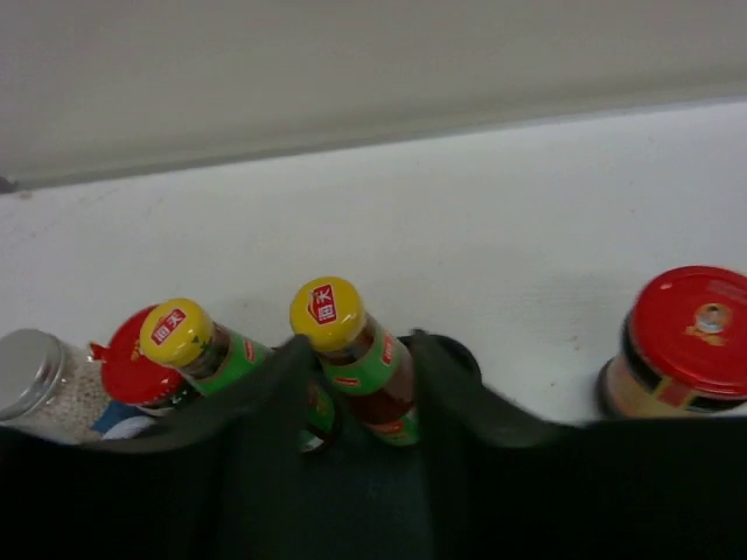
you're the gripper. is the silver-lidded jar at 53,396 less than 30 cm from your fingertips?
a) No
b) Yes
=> b
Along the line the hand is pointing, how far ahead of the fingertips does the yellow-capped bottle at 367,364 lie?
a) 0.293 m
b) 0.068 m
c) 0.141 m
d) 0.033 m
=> d
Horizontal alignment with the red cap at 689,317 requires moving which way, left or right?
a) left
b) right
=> b
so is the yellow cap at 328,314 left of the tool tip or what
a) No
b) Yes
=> b
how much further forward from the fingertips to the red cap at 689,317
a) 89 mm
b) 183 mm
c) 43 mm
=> c
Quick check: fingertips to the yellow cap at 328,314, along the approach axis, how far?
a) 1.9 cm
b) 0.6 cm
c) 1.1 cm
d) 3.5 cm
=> d
